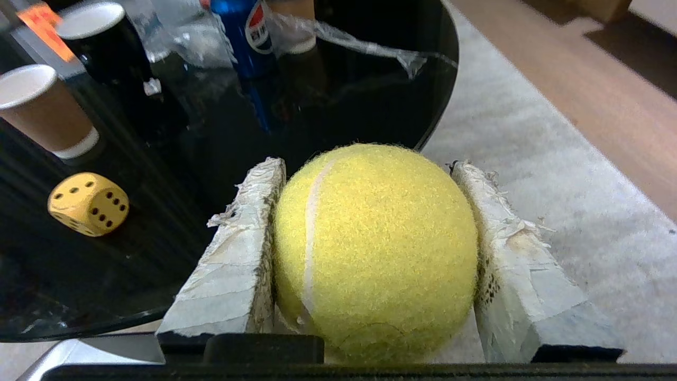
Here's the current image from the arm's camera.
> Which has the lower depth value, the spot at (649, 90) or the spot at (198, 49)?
The spot at (198, 49)
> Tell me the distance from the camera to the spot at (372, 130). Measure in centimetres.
About 41.4 centimeters
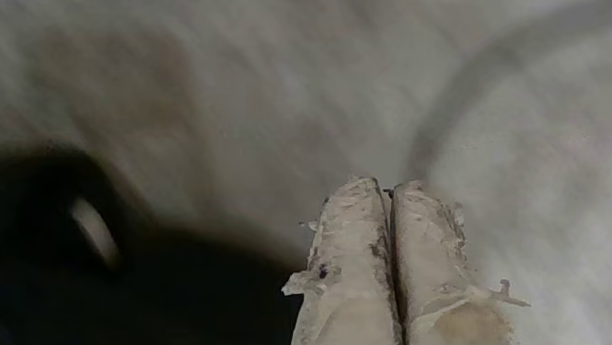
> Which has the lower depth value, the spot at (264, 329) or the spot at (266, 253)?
The spot at (264, 329)
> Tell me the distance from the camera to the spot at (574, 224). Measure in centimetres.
About 44.7 centimeters
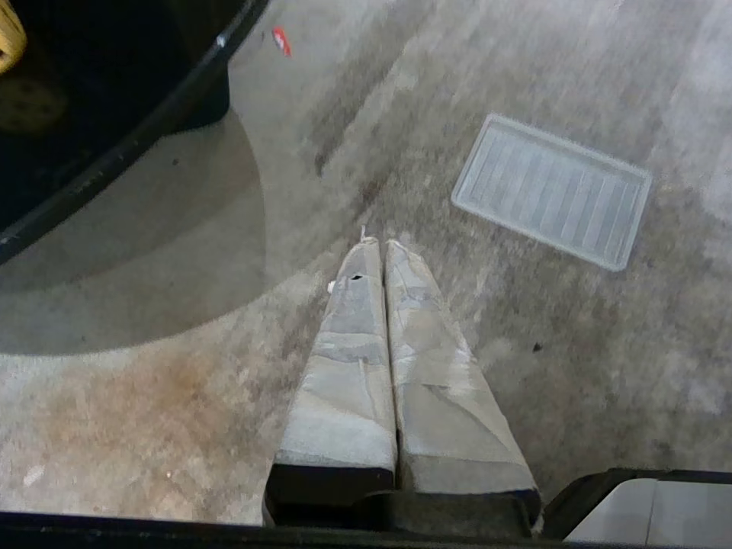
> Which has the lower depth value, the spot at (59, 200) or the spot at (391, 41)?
The spot at (59, 200)
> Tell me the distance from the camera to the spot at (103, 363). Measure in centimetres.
About 66.1 centimeters
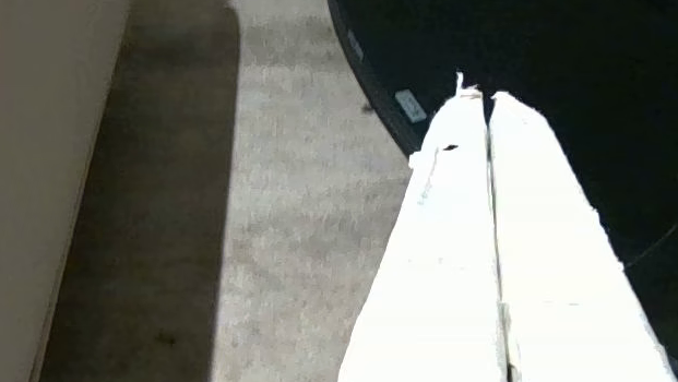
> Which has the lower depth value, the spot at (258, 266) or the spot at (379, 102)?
The spot at (379, 102)
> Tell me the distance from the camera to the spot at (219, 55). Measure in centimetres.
About 111.8 centimeters
